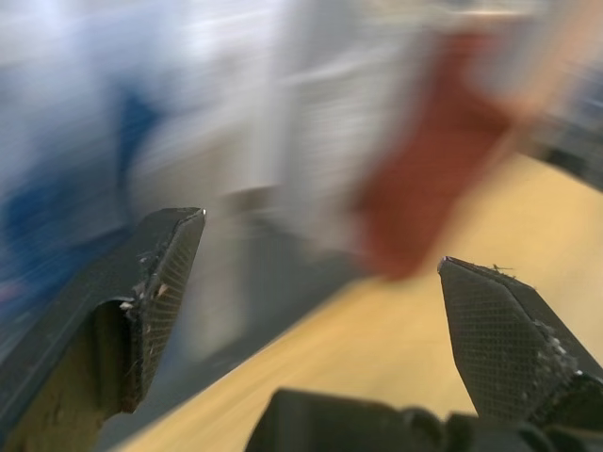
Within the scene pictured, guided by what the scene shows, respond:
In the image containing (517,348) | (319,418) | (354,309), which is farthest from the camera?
(354,309)

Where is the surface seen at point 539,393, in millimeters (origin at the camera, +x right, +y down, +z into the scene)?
(42, 29, 64)

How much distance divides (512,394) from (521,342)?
10 mm

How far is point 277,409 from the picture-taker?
0.048 m

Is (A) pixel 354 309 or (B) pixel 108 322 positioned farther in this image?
(A) pixel 354 309

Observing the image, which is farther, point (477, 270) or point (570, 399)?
point (477, 270)

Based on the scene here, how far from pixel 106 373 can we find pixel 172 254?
2.4cm

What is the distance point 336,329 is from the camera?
28.4 centimetres

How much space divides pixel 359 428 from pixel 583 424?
0.041m

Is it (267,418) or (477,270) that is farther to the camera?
(477,270)

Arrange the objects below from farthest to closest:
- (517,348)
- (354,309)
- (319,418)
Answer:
(354,309) > (517,348) > (319,418)

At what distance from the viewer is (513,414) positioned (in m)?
0.070

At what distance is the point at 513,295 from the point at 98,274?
8.1 centimetres

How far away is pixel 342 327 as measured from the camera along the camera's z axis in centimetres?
28.5

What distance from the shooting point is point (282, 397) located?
0.049 metres

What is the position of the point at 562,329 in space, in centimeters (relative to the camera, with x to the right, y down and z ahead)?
(4.9, 1.9, 6.8)

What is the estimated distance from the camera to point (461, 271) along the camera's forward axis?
97 mm

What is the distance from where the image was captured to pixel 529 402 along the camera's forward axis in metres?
0.066

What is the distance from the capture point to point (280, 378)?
0.255 meters

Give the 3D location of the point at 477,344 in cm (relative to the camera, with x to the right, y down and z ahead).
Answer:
(4.0, 2.7, 8.4)

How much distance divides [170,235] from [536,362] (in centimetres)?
7.3

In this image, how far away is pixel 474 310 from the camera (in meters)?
0.087

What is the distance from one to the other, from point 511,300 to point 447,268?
0.101ft
